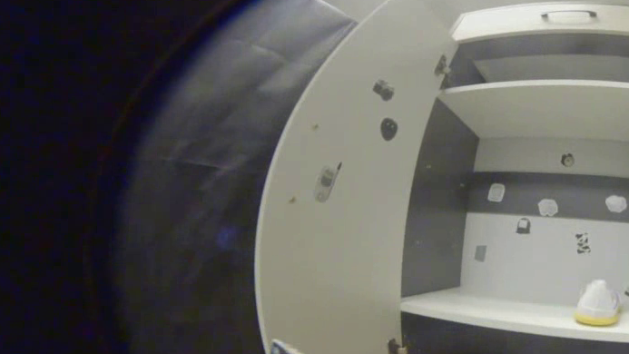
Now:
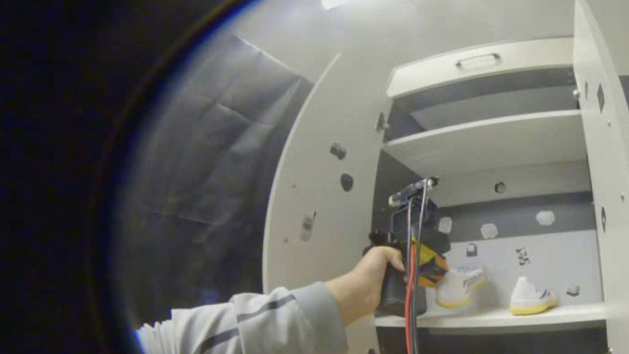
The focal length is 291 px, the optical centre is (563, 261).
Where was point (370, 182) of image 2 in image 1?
[418, 133]
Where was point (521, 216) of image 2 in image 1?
[588, 197]
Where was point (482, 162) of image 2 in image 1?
[553, 129]
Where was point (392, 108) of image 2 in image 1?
[456, 53]
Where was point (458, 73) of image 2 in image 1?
[544, 25]
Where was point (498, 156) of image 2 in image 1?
[575, 125]
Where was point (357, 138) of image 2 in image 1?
[409, 79]
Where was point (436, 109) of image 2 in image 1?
[508, 61]
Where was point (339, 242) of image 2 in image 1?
[367, 199]
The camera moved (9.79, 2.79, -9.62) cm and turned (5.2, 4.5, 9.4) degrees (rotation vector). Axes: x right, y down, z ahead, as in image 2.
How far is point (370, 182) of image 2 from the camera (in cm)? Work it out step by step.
Match in image 1: (418, 133)
Lens distortion: too large to triangulate
Estimated depth ~ 49.6 cm
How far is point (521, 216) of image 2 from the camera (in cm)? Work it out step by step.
Match in image 1: (588, 197)
Lens distortion: too large to triangulate
Estimated depth ~ 78.8 cm
